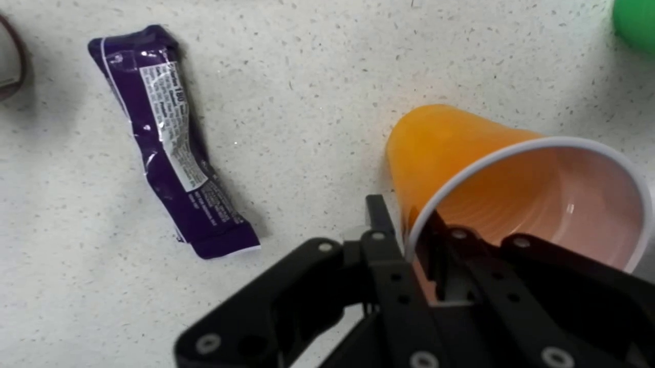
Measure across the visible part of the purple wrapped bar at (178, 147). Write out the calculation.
True size ~ 14.0 cm
Endpoints: (127, 34), (227, 254)
Size in pixels = sqrt((227 - 127)**2 + (254 - 34)**2) = 242 px
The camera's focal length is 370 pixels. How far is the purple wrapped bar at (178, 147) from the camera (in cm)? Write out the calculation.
Depth = focal length * true size / size in pixels = 370 * 14.0 / 242 = 21.4 cm
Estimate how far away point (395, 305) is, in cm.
8.6
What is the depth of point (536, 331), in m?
0.076
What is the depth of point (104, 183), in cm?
24.3
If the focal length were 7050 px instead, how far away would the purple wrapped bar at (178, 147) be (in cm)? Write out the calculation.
Depth = focal length * true size / size in pixels = 7050 * 14.0 / 242 = 407.9 cm
